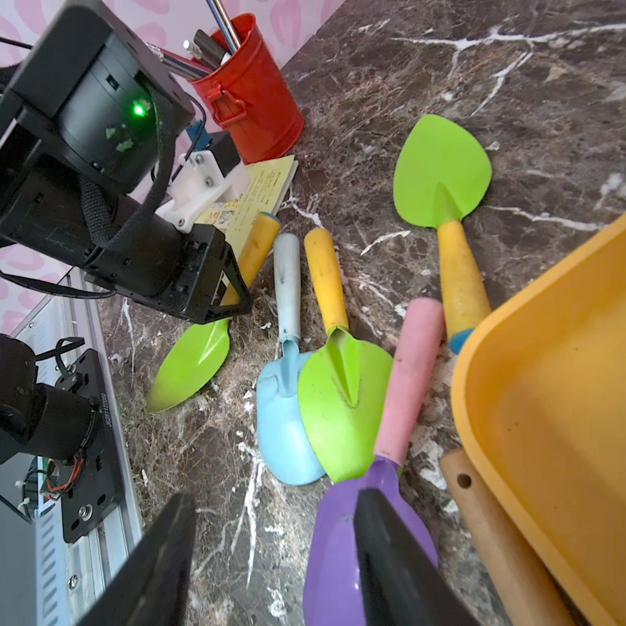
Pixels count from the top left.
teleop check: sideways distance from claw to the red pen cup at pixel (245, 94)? About 2.6 centimeters left, I think.
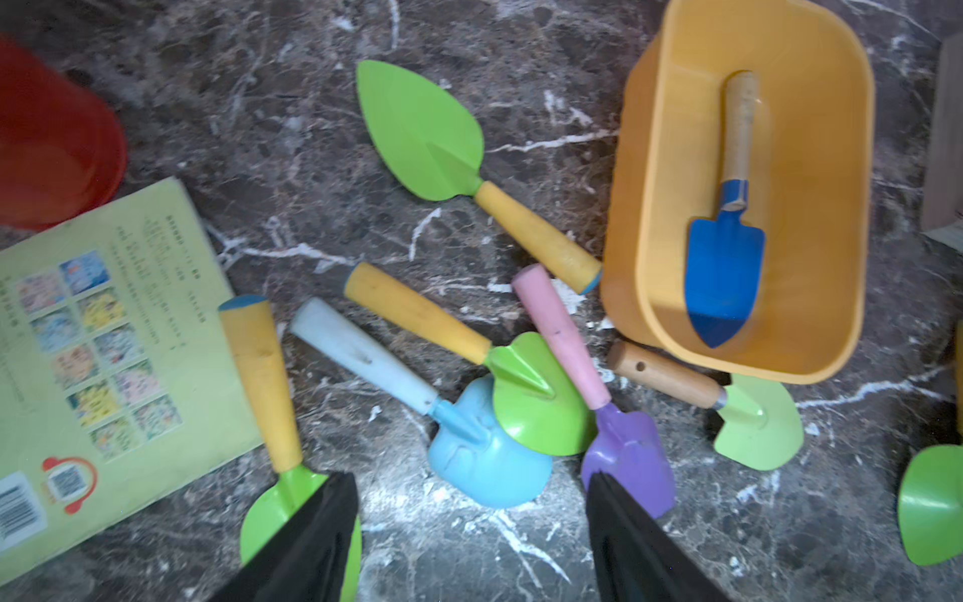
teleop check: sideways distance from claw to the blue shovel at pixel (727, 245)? About 20.6 centimeters right, I think.
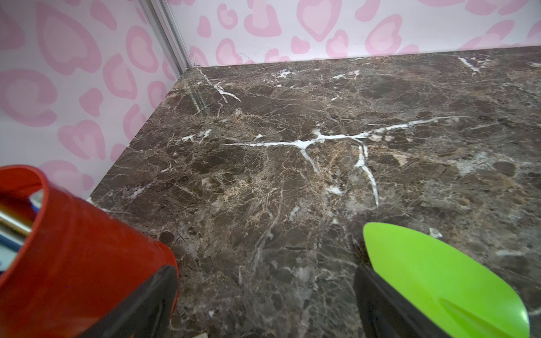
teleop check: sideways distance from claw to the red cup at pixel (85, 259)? About 9.0 centimeters left, I think.
